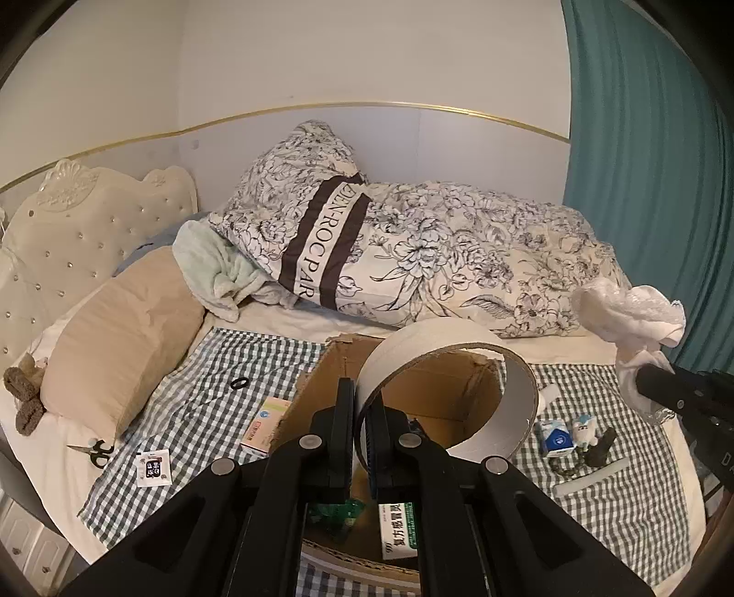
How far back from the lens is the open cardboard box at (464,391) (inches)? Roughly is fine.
~15 in

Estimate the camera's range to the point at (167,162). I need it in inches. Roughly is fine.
~46 in

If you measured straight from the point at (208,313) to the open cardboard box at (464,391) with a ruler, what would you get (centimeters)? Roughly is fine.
~63 cm

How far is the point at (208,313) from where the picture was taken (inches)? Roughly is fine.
~27 in

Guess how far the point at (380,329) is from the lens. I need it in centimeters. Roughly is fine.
~65 cm

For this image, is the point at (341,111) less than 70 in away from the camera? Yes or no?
yes

